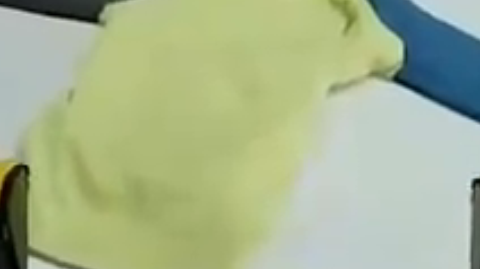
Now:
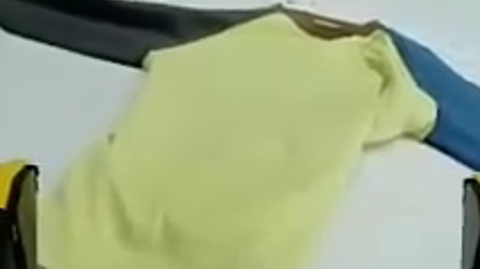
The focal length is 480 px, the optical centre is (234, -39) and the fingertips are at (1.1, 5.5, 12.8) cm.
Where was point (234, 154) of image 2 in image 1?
[196, 105]
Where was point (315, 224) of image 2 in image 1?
[286, 173]
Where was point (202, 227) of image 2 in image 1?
[168, 183]
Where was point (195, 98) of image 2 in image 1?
[155, 50]
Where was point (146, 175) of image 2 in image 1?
[107, 133]
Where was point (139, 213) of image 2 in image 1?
[102, 173]
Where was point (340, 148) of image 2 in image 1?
[306, 92]
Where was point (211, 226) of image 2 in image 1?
[176, 182]
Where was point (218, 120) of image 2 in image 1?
[178, 71]
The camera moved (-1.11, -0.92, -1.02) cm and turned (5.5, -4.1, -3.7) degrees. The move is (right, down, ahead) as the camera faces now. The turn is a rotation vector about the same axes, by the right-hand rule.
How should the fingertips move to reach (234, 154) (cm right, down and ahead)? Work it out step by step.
In image 1: (196, 105)
Lens distortion: too large to triangulate
Depth ~ 31.6 cm
Right of the camera ~ 0.0 cm
Down from the camera ~ 13.5 cm
From the fingertips = (right, down, depth) - fingertips = (0.0, 13.5, 31.6) - (1.1, 5.5, 12.8) = (-1.1, 8.0, 18.8) cm
Between the fingers? no
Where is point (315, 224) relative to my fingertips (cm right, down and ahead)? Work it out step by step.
In image 1: (286, 173)
Lens distortion: too large to triangulate
Depth ~ 26.9 cm
Right of the camera ~ 5.1 cm
Down from the camera ~ 16.8 cm
From the fingertips = (right, down, depth) - fingertips = (5.1, 16.8, 26.9) - (1.1, 5.5, 12.8) = (4.0, 11.3, 14.1) cm
Between the fingers? no
